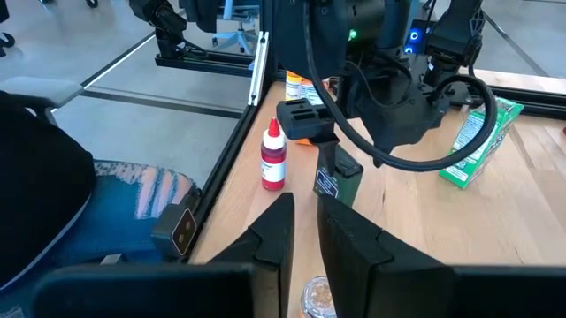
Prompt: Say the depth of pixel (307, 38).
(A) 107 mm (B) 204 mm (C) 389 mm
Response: B

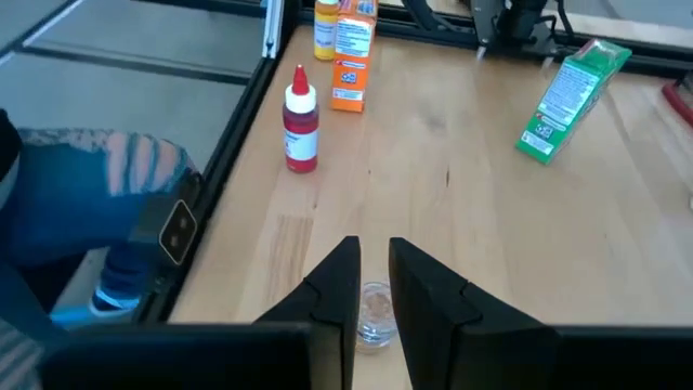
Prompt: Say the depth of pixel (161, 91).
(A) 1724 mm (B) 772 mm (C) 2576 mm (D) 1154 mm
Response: A

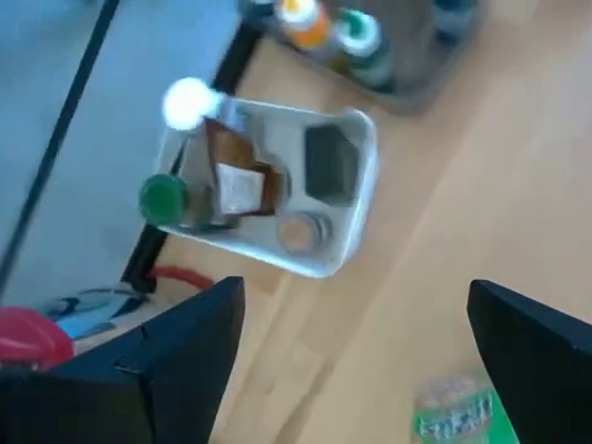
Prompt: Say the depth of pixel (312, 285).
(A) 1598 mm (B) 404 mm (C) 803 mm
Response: B

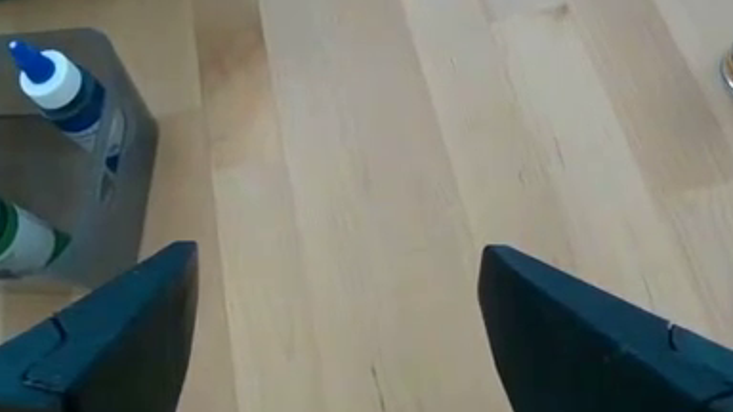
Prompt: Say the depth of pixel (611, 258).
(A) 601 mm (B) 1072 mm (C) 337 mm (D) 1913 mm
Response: C

